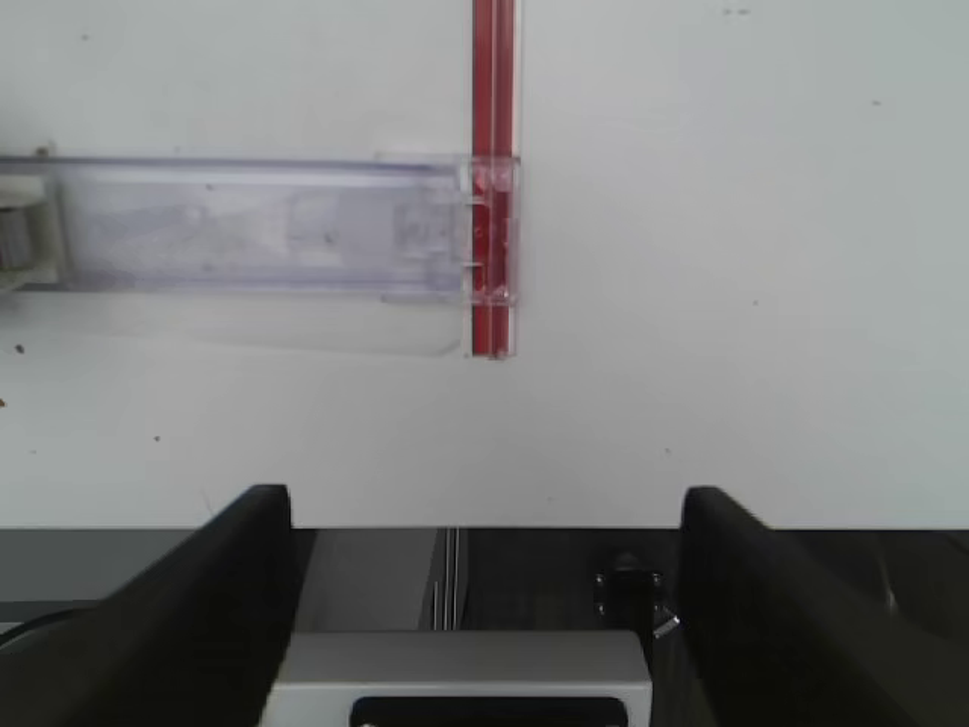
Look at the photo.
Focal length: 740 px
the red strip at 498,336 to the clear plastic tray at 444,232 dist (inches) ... 1.3
